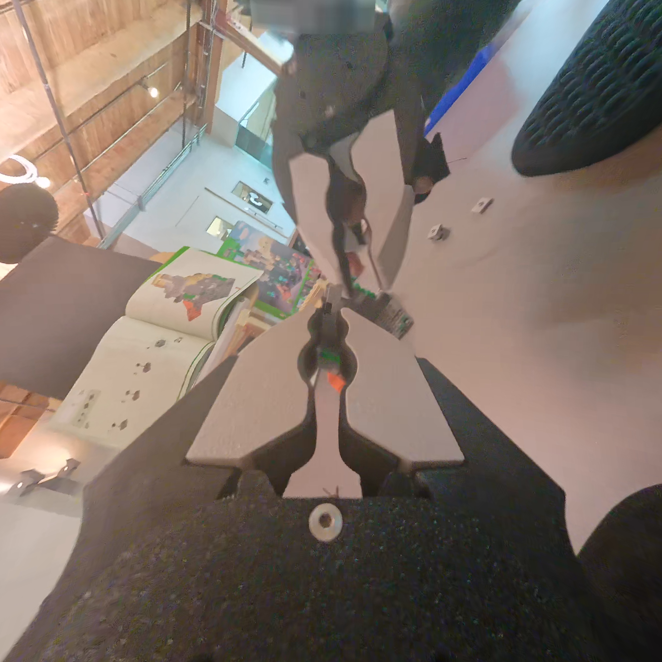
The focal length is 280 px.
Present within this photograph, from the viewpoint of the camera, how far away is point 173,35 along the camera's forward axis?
3.654 m

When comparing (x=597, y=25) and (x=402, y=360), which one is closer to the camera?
(x=402, y=360)

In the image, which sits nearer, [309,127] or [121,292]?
[309,127]

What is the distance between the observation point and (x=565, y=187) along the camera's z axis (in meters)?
0.216

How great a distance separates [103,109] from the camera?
356.3cm

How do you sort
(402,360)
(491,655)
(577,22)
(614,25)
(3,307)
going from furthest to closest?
(3,307) → (577,22) → (614,25) → (402,360) → (491,655)

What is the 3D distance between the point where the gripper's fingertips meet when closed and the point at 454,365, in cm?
14.2

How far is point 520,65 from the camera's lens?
1.199 feet

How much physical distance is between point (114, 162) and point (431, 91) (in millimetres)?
5522

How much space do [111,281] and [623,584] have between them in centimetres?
70.4

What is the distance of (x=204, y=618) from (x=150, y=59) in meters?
5.962

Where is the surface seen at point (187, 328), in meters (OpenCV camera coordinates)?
(-0.247, -0.005, 0.479)

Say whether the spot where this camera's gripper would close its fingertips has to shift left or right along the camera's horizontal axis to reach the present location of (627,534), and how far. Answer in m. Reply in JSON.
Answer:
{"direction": "right", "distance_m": 0.111}

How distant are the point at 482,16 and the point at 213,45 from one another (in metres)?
6.316

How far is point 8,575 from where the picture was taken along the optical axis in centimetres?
290.9

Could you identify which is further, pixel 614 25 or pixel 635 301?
pixel 614 25

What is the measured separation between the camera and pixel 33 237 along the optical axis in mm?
1385

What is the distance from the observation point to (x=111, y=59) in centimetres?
311.1

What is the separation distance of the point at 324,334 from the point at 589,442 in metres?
0.140

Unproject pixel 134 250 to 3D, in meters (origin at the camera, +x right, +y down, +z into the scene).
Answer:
(-3.231, -1.327, 4.578)

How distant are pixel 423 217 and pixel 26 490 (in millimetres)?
5462

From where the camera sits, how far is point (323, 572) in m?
0.043

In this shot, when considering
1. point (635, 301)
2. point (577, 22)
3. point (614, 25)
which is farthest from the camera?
point (577, 22)

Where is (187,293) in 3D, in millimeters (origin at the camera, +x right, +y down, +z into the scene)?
(-255, -66, 495)

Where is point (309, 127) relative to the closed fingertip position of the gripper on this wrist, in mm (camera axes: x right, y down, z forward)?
(-11, -111, 20)

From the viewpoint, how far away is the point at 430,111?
212 millimetres

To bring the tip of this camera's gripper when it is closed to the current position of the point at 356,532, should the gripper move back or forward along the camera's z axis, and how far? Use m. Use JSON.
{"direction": "back", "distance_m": 0.096}
